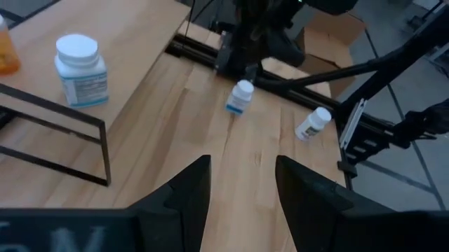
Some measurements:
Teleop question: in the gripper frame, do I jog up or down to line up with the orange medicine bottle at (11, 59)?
Up
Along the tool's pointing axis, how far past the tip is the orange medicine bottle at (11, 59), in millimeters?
196 millimeters
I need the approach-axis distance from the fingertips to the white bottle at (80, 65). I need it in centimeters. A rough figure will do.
16 centimeters
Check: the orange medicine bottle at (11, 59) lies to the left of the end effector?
Yes
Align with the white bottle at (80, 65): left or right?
Left
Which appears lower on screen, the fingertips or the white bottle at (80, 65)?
The fingertips
